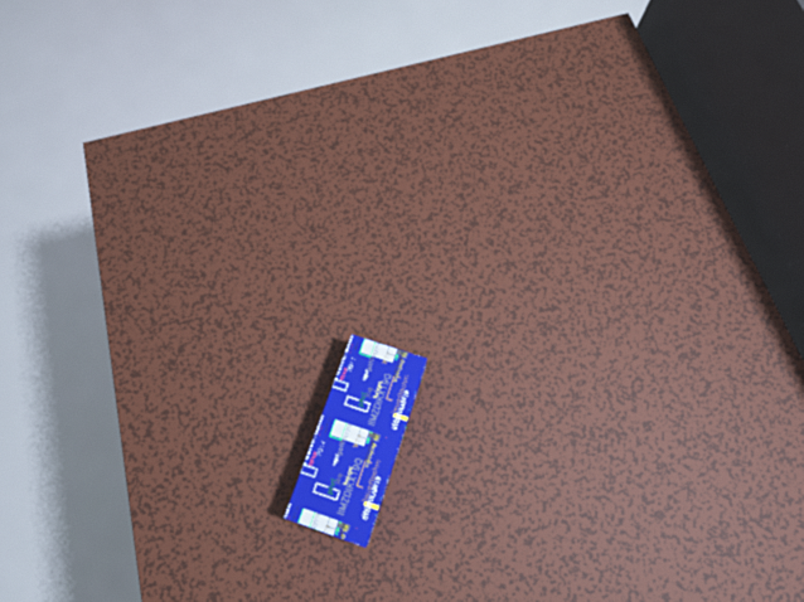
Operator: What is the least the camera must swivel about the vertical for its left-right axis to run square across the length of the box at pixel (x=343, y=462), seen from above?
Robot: approx. 20°
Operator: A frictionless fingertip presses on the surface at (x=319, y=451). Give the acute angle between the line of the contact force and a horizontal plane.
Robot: approx. 90°
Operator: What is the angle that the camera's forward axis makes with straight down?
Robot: approx. 18°
